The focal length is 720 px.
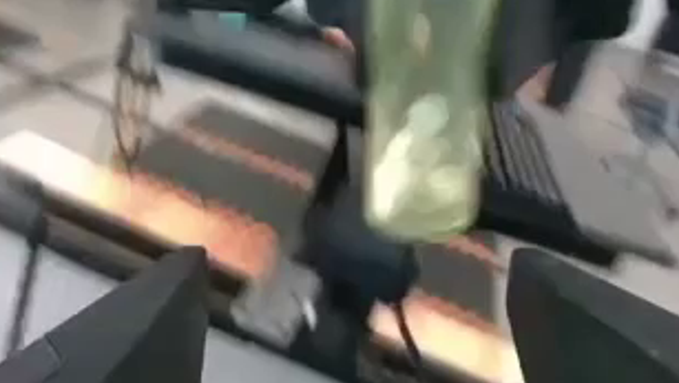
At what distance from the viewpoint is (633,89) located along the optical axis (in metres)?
5.06

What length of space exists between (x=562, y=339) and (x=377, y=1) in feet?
0.22

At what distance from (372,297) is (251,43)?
522 mm

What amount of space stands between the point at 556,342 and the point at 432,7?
63mm

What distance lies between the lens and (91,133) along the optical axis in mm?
2937

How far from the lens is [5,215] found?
0.64 m

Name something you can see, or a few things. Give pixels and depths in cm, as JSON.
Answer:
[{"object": "bottle", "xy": [423, 80], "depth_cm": 13.5}]

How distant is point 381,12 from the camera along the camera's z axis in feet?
0.42

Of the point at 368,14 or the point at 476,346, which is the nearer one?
the point at 368,14

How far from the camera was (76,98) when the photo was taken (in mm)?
3218

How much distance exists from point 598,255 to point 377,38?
918 mm

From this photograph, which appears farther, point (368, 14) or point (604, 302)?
point (368, 14)

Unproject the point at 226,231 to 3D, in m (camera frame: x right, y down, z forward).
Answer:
(-0.123, 0.042, 0.770)

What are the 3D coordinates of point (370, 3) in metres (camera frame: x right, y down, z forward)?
(0.005, -0.035, 0.131)

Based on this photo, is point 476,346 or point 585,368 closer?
point 585,368

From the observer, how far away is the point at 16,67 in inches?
129.06

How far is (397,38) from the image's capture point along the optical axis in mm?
132

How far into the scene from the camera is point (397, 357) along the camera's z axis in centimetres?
64.3
